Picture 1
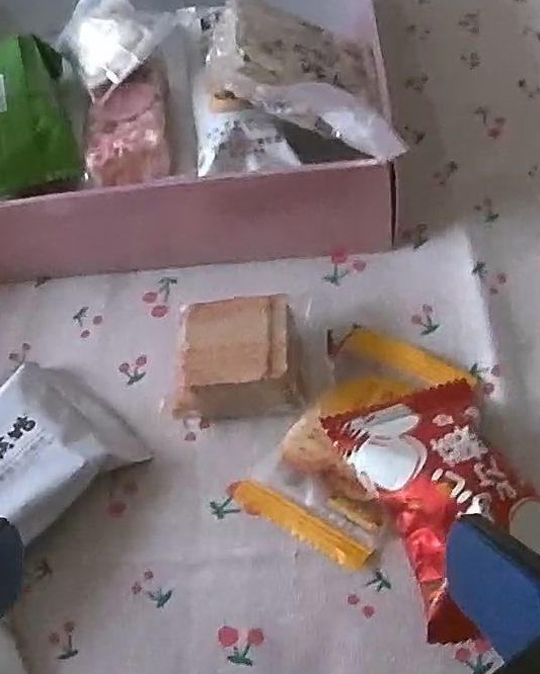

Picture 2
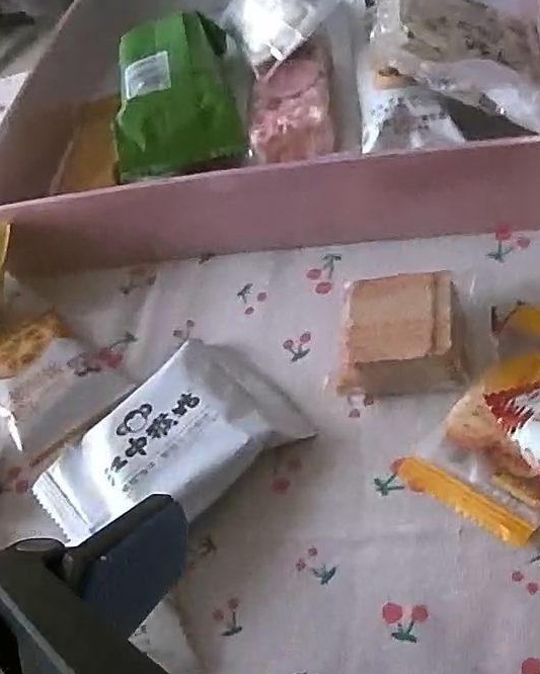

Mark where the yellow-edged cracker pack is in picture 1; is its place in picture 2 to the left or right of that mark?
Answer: right
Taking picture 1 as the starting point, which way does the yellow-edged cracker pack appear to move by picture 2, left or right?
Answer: right
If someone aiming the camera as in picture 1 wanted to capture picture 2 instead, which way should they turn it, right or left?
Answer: left
